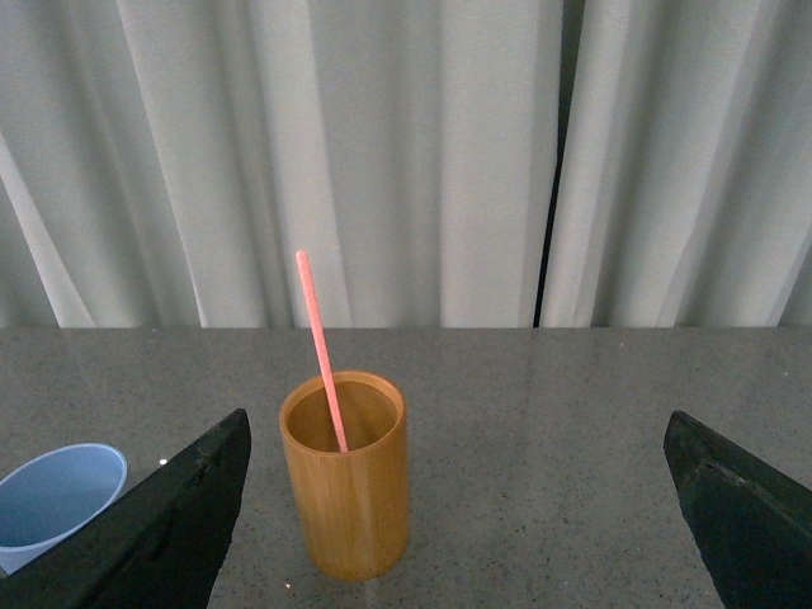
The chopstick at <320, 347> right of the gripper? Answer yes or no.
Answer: No
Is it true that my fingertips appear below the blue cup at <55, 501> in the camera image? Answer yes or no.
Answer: No.
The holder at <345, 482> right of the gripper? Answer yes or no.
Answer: No
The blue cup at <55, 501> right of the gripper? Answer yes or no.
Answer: No
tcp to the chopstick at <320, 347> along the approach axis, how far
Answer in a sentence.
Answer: Moving straight along its axis, the tool tip reaches the level of the chopstick at <320, 347> after 20.6 centimeters.
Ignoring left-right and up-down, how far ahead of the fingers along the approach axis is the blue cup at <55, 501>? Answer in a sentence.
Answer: In the pointing direction, the distance still to close between the jaws and the blue cup at <55, 501> is 14.5 centimeters.
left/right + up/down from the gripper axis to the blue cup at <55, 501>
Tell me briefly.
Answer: It's 24.0 centimeters to the left and 20.4 centimeters down.
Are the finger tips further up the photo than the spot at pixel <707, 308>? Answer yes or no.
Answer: No.
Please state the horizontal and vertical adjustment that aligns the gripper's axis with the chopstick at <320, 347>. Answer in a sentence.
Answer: Move the gripper 6.7 centimeters to the left and 12.2 centimeters down.
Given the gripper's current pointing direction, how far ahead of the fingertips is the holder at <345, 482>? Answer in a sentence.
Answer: The approach depth from the fingertips to the holder at <345, 482> is about 13.1 centimeters.
